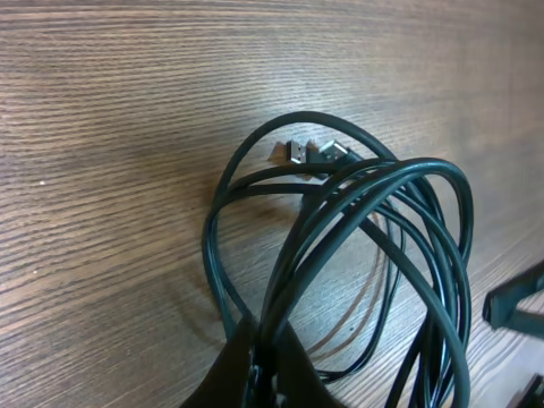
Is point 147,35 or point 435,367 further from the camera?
point 147,35

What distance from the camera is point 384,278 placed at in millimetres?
267

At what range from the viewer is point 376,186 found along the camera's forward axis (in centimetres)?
9.2

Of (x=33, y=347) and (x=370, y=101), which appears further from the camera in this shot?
(x=370, y=101)

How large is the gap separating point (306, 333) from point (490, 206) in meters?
0.26

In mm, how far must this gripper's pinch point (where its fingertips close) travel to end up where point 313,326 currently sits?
139

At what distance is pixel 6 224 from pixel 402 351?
279 mm

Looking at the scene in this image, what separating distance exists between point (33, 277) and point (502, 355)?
1.579 ft

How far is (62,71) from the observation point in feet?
0.44

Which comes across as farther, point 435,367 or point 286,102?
point 286,102

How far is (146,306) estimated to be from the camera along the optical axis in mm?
160

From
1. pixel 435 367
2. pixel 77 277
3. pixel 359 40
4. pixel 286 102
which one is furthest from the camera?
pixel 359 40

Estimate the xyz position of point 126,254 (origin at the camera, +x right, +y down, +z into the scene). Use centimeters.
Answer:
(-6.1, 2.1, 15.3)

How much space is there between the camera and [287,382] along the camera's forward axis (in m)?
0.06

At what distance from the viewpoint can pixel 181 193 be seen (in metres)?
0.17

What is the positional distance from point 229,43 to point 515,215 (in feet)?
1.27

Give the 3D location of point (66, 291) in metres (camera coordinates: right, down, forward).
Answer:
(-0.080, 0.034, 0.140)

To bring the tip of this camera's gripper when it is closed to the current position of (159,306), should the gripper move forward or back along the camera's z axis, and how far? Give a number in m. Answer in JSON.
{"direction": "forward", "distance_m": 0.068}

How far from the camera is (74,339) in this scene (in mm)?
143

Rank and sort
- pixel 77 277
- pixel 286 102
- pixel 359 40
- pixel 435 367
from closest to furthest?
pixel 435 367
pixel 77 277
pixel 286 102
pixel 359 40

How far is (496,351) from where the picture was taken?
413mm

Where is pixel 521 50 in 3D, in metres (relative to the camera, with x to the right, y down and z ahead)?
(0.267, -0.164, 0.392)

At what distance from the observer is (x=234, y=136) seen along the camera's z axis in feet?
0.59

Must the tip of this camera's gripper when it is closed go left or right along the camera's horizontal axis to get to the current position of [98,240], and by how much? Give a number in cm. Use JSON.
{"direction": "left", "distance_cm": 6.8}

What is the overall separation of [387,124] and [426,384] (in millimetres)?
180

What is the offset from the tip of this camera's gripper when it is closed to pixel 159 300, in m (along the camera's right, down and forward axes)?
(-0.048, 0.009, 0.068)

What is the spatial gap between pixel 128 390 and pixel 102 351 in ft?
0.07
